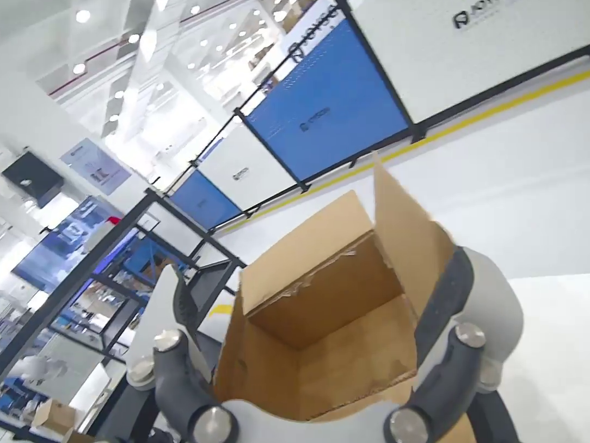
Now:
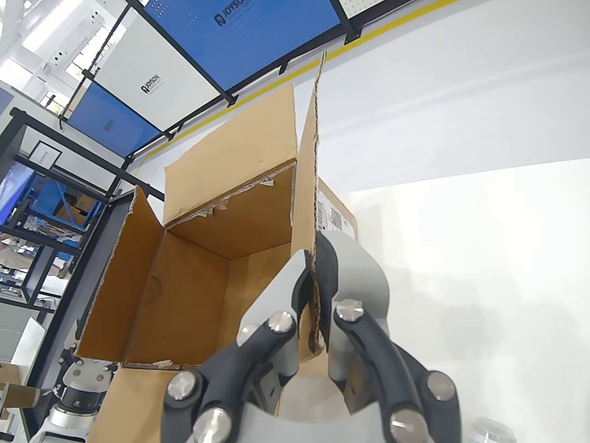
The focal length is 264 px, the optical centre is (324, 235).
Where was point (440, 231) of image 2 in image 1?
[568, 344]
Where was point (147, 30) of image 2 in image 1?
[245, 133]
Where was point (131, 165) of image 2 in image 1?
[212, 236]
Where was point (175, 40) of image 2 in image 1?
[266, 141]
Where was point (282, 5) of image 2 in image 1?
[357, 114]
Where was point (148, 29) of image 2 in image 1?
[246, 132]
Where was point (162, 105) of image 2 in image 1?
[246, 190]
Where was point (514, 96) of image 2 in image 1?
out of view
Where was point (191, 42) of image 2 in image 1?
[279, 142]
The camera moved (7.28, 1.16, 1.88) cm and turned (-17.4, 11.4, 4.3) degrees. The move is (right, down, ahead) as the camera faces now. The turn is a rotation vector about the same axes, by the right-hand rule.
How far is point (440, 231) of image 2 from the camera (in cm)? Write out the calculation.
Match in image 1: (568, 344)
Lens distortion: too large to triangulate
Depth by eye ~ 34.1 cm
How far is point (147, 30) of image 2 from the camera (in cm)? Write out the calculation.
Match in image 1: (245, 133)
Lens distortion: too large to triangulate
Depth by eye ~ 208.0 cm
